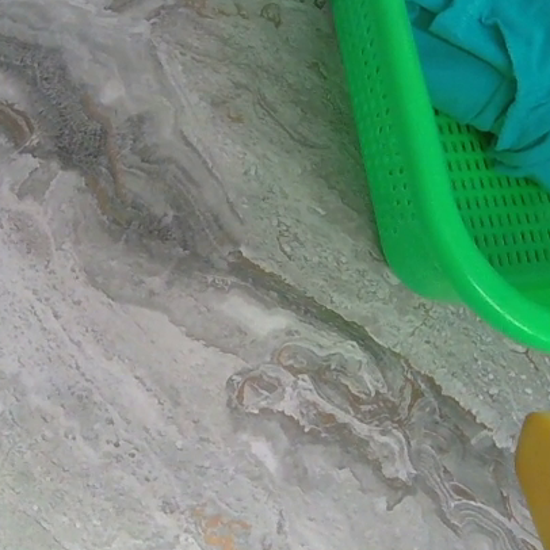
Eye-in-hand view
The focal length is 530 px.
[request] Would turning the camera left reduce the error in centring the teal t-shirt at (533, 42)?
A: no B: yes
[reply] A
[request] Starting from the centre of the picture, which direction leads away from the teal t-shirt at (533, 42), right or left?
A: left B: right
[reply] A
